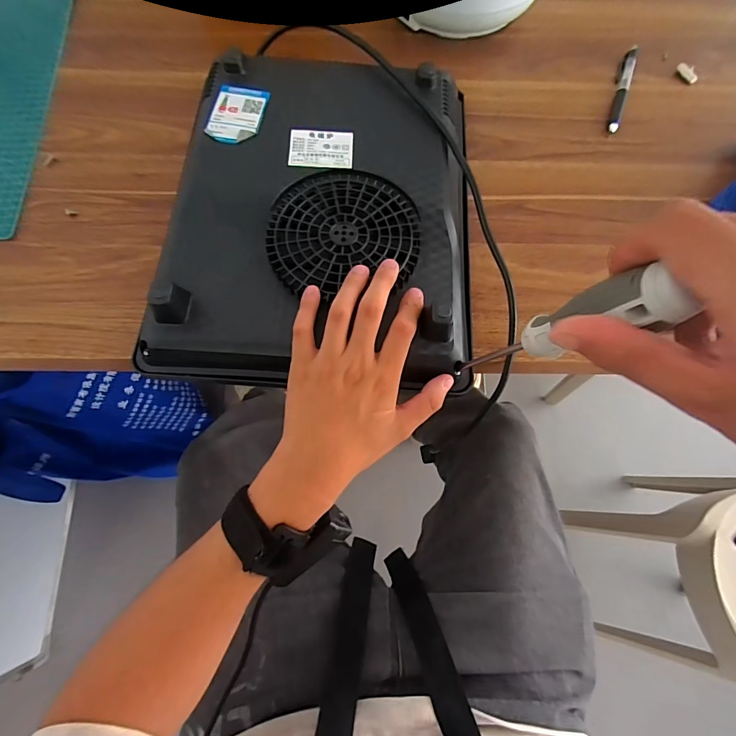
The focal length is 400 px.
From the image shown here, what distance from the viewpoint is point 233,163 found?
340mm

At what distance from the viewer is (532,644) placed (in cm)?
41.4

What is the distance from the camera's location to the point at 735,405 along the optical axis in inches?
5.15

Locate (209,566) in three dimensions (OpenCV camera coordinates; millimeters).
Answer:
(-102, 127, 255)

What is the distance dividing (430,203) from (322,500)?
0.828ft

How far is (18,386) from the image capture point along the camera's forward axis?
68.8 centimetres

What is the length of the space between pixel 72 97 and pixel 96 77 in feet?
0.123

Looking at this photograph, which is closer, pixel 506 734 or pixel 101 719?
pixel 101 719

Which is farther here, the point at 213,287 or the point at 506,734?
the point at 506,734

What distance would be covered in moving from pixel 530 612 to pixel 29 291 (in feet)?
1.938

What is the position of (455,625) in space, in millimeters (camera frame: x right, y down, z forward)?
(92, 271, 417)

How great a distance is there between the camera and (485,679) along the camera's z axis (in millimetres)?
400

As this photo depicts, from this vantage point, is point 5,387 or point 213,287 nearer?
point 213,287

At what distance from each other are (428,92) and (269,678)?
1.952 feet

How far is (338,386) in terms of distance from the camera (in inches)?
11.09

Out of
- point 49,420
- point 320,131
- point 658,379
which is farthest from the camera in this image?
point 49,420

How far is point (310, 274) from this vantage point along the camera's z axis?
0.308m

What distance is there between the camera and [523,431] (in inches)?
21.09

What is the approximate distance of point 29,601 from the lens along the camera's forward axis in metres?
0.871

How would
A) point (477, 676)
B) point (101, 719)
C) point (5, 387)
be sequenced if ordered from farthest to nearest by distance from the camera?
point (5, 387), point (477, 676), point (101, 719)

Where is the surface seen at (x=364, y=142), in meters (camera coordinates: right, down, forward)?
(-0.003, -0.202, 0.356)

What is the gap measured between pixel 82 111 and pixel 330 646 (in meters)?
0.624

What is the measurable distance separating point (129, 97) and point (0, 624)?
1.040 m
